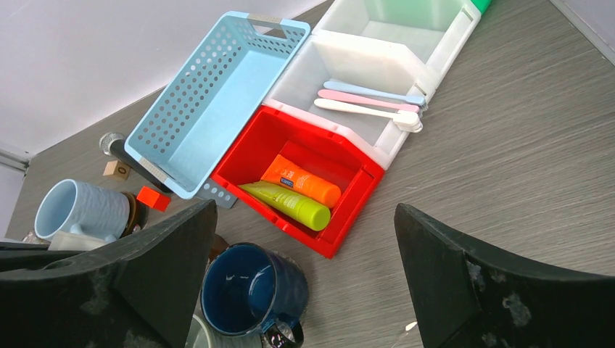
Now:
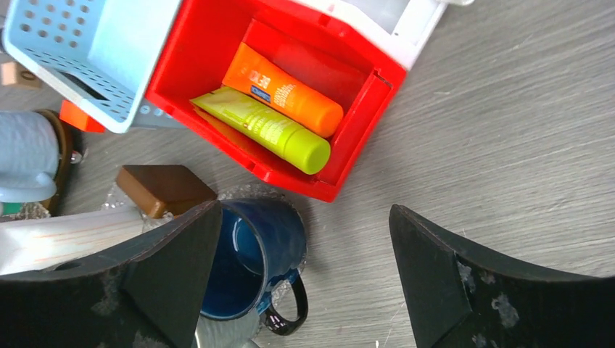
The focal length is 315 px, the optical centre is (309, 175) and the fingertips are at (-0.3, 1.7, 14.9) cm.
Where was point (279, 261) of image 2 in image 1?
[285, 294]
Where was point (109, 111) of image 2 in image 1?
[182, 186]
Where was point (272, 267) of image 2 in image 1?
[279, 294]
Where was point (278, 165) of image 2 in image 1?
[293, 223]
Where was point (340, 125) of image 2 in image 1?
[339, 201]
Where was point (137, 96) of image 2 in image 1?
[205, 176]
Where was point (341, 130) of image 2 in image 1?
[339, 204]
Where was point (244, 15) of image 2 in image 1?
[283, 137]
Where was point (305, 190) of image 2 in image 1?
[311, 242]
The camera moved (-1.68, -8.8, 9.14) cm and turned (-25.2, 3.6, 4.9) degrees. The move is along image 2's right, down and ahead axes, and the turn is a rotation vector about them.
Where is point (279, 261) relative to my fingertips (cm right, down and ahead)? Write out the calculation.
Same point in image 1: (285, 294)
Lens distortion: small
With the camera's turn undone = (285, 294) rotated by (25.2, -3.6, -4.9) degrees = (271, 153)
Shift in y = 153 − 261 = -108 px
Pixels from centre = 153 − 175 = -22 px
Depth = (focal length × move down − pixels from centre × move ahead) / shift = (315 × (-8.8) − (-22) × 9.14) / (-108) = (-2772 − (-201.08)) / (-108) = -2570.92 / (-108) = 23.8 cm
Right of the camera = (x − centre x) × depth / focal length = (279 − 309) × 23.8 / 315 = -2.3 cm
Down from the camera = (y − centre y) × depth / focal length = (261 − 175) × 23.8 / 315 = 6.5 cm
Offset = (right, down, depth) − fingertips = (-2.3, 6.5, 23.8) − (-0.3, 1.7, 14.9) = (-2.0, 4.8, 8.9) cm
Would closing now pinch that exact spot? no
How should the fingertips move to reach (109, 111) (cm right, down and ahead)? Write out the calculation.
Same point in image 1: (182, 186)
Lens distortion: small
With the camera's turn undone = (182, 186) rotated by (25.2, -3.6, -4.9) degrees = (142, 52)
Shift in y = 52 − 111 = -59 px
Pixels from centre = 52 − 175 = -123 px
Depth = (focal length × move down − pixels from centre × move ahead) / shift = (315 × (-8.8) − (-123) × 9.14) / (-59) = (-2772 − (-1124.22)) / (-59) = -1647.78 / (-59) = 27.9 cm
Right of the camera ≈ -17.9 cm
Down from the camera ≈ -5.7 cm
Offset = (right, down, depth) − fingertips = (-17.9, -5.7, 27.9) − (-0.3, 1.7, 14.9) = (-17.6, -7.4, 13.0) cm
Would closing now pinch that exact spot? no
